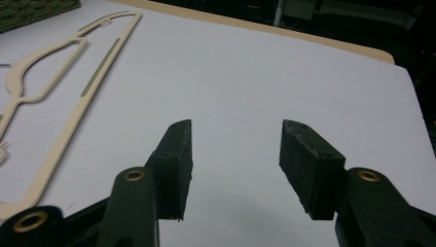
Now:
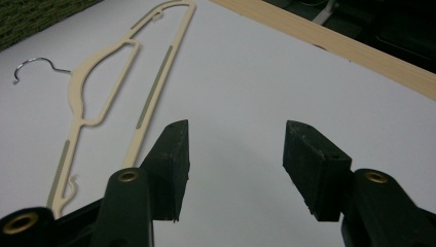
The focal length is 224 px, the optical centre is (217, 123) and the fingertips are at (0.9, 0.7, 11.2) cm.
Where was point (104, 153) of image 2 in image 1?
[43, 122]
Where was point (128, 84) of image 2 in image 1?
[73, 69]
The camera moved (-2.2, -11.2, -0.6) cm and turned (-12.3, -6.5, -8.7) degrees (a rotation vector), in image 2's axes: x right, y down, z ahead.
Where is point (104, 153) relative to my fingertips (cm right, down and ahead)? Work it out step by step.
Match in image 1: (43, 122)
Lens distortion: small
Corrected for the turn = (43, 122) rotated by (12.3, 6.5, 8.7) degrees = (81, 52)
Disparity in y = 52 - 153 = -101 px
Pixels from centre = 52 - 123 = -71 px
Depth = (focal length × move down - pixels from centre × move ahead) / disparity = (224 × (-11.2) - (-71) × (-0.6)) / (-101) = (-2508.8 - 42.6) / (-101) = -2551.4 / (-101) = 25.3 cm
Right of the camera ≈ -12.9 cm
Down from the camera ≈ 3.5 cm
Offset = (right, down, depth) - fingertips = (-12.9, 3.5, 25.3) - (0.9, 0.7, 11.2) = (-13.8, 2.8, 14.1) cm
Is that point where the fingertips would close? no
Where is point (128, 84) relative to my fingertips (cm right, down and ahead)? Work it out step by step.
Match in image 1: (73, 69)
Lens distortion: small
Corrected for the turn = (73, 69) rotated by (12.3, 6.5, 8.7) degrees = (109, -1)
Disparity in y = -1 - 84 = -85 px
Pixels from centre = -1 - 123 = -124 px
Depth = (focal length × move down - pixels from centre × move ahead) / disparity = (224 × (-11.2) - (-124) × (-0.6)) / (-85) = (-2508.8 - 74.4) / (-85) = -2583.2 / (-85) = 30.4 cm
Right of the camera ≈ -12.2 cm
Down from the camera ≈ -5.2 cm
Offset = (right, down, depth) - fingertips = (-12.2, -5.2, 30.4) - (0.9, 0.7, 11.2) = (-13.1, -5.9, 19.2) cm
Is that point where the fingertips would close? no
